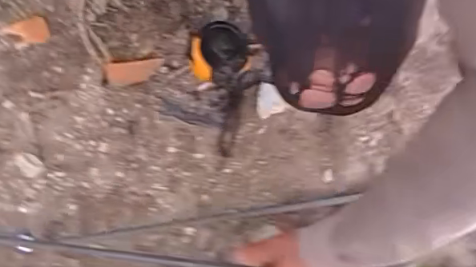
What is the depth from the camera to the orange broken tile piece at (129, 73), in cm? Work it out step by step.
Opposite edges: (102, 71), (162, 65)
Physical size across the line of sight ≈ 7.8 cm
Size in pixels = √((162 − 102)² + (71 − 65)²) = 60 px
Focal length ≈ 480 px
Depth = focal length × physical size / size in pixels = 480 × 7.8 / 60 = 62.4 cm
